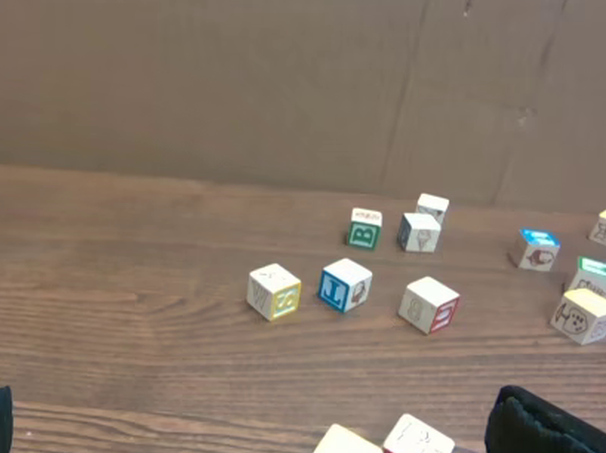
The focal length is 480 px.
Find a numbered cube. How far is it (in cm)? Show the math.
Location: (274, 290)
Edge pixels: (274, 264), (274, 319)
Apparent span = 319 - 264 = 55 px
Actual span: about 4.4 cm
Distance from the camera = focal length * actual span / apparent span = 480 * 4.4 / 55 = 38.4 cm
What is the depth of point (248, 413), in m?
0.304
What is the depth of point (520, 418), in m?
0.083
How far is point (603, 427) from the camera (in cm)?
31.1
